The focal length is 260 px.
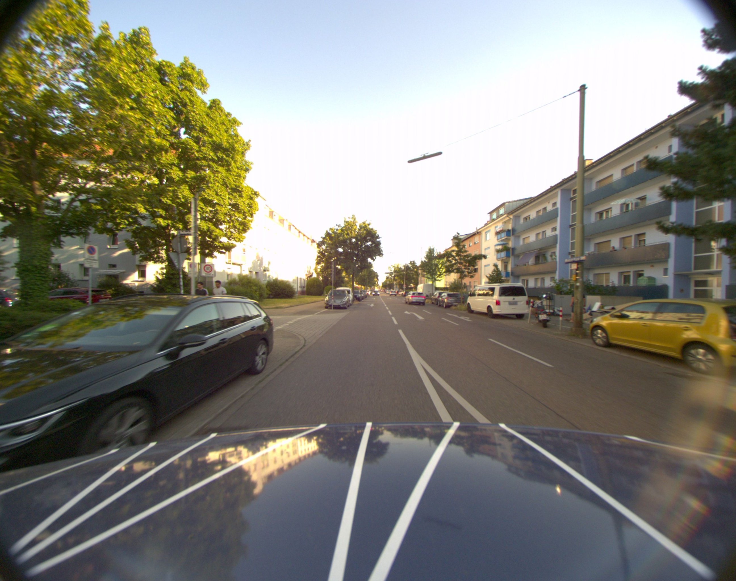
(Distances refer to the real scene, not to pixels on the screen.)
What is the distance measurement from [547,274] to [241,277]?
32.6 m

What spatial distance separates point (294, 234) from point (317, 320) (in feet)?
110

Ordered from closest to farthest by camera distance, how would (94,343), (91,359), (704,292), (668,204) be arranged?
(91,359), (94,343), (668,204), (704,292)

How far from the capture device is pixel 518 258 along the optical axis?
117ft

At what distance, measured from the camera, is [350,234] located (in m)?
25.8

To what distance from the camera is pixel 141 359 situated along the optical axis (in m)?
2.59

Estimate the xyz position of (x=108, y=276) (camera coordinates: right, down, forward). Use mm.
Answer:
(-22514, -1425, 22316)

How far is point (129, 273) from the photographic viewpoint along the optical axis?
2203 cm

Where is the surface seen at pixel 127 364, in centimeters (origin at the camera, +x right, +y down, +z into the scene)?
(-239, 70, 254)

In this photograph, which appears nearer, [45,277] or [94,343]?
[94,343]

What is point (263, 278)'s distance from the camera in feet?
103

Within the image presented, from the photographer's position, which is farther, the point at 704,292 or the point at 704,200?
the point at 704,292

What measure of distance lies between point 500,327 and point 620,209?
60.8 ft

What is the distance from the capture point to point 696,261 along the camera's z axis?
52.8 feet

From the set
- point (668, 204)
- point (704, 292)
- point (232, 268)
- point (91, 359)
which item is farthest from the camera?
point (232, 268)

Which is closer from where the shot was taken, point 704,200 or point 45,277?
point 704,200

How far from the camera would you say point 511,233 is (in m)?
35.8

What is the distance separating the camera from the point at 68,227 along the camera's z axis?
35.3 feet

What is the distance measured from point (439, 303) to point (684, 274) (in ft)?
52.9

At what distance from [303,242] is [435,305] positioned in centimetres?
3061

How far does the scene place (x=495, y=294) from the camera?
47.9 ft

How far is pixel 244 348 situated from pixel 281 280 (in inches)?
1211

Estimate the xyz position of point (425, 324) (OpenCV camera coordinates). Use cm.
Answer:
(265, 147, 1226)
